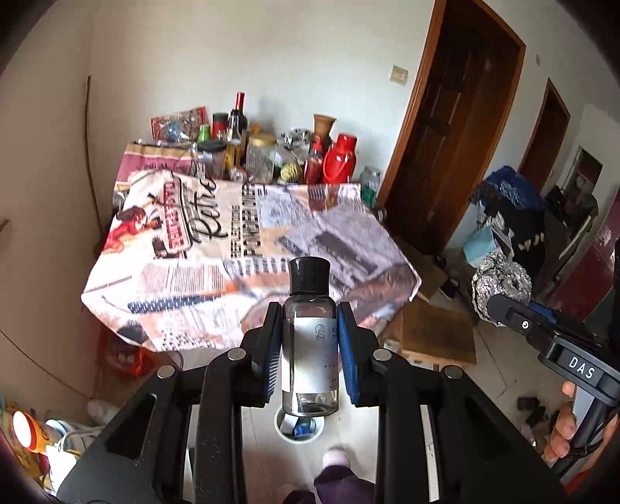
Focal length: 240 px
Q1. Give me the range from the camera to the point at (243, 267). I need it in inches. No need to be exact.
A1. 19 inches

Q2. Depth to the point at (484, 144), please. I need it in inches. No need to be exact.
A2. 49 inches

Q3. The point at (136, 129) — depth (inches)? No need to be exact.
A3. 29 inches

